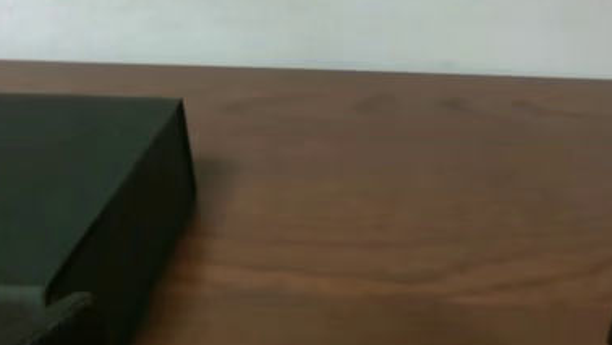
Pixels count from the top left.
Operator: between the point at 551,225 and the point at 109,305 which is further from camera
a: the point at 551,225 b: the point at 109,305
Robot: a: the point at 551,225
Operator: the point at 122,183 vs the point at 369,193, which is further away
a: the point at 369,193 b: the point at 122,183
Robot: a: the point at 369,193
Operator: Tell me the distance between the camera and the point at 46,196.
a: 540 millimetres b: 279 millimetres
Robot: b: 279 millimetres
